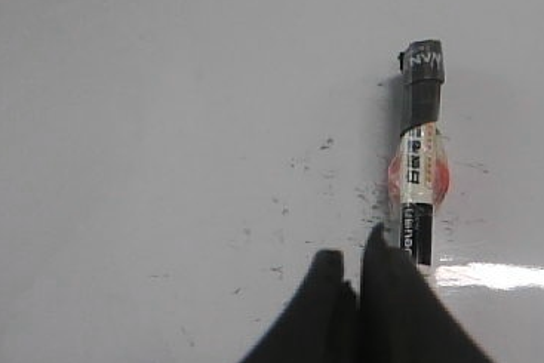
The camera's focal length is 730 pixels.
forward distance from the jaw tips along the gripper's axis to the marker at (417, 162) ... 21.4 cm
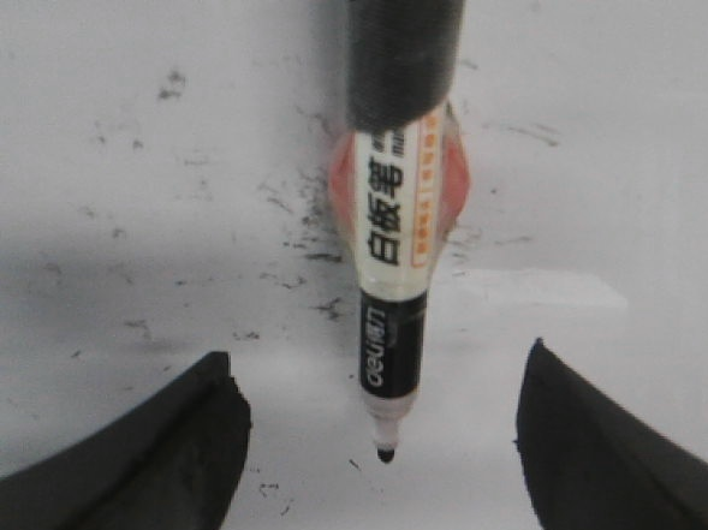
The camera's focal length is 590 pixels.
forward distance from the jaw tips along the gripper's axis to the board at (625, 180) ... 3.1 cm
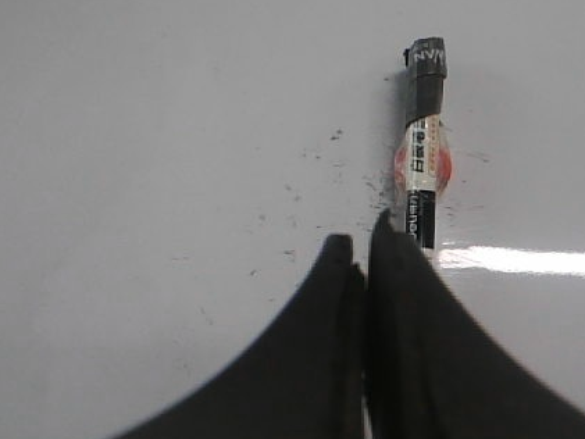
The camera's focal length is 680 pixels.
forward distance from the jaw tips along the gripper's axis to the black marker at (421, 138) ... 21.8 cm
